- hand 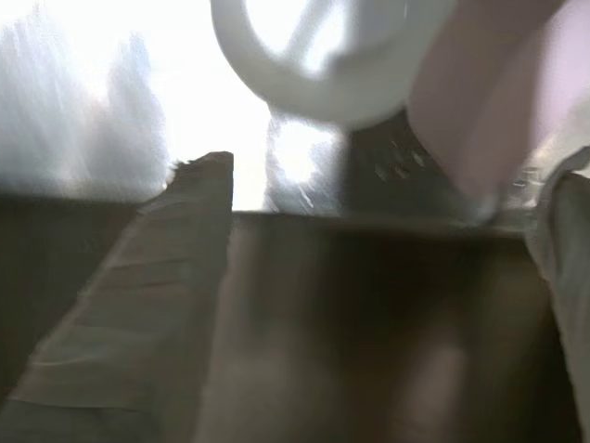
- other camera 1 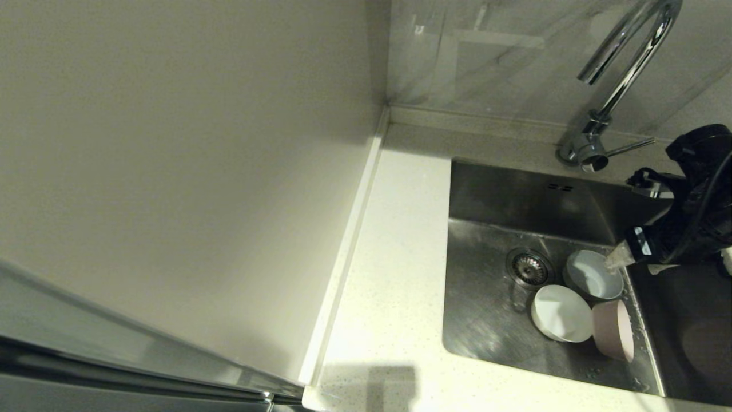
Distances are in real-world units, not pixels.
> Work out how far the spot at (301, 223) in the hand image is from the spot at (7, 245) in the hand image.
Roughly 18.0cm.
